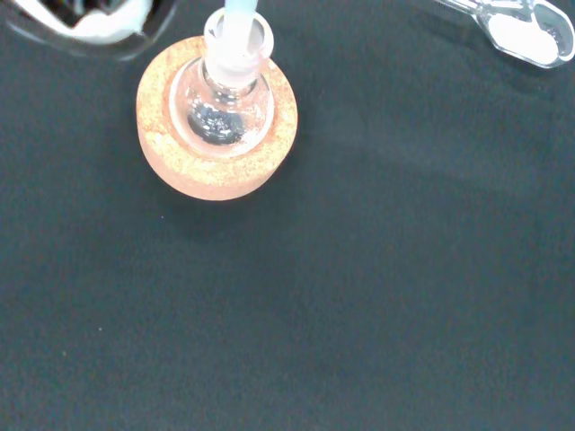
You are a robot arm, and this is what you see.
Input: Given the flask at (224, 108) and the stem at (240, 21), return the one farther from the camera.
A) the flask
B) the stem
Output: A) the flask
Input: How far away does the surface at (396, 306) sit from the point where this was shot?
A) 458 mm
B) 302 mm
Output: B) 302 mm
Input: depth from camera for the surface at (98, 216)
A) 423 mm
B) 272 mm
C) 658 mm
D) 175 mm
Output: B) 272 mm
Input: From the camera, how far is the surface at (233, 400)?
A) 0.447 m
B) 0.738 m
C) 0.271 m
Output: C) 0.271 m
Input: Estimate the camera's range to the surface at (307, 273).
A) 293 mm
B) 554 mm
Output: A) 293 mm
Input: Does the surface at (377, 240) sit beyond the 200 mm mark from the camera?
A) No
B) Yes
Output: B) Yes
